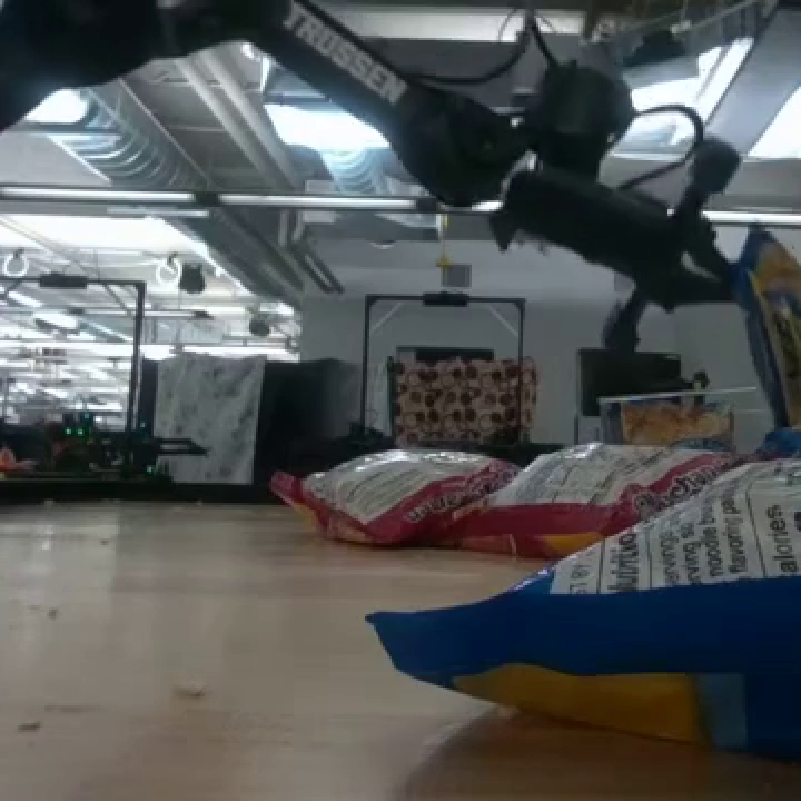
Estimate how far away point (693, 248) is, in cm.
55.4
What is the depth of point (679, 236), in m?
0.548
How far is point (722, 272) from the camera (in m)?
0.556
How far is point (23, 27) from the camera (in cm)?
42.4
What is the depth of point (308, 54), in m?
0.486
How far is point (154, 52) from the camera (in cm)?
50.4
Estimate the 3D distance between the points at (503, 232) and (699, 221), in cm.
14.9
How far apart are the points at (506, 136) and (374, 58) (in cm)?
10.4
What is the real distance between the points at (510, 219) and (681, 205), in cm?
13.1
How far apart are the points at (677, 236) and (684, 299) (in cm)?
4.8
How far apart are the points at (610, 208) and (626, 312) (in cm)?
9.4
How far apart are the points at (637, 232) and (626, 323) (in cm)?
7.2
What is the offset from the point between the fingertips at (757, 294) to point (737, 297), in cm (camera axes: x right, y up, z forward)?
-1.9, -0.3, -1.0
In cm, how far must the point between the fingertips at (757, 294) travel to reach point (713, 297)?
4.4
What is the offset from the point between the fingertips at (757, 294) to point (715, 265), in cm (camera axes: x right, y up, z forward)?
-4.4, 1.7, -3.4
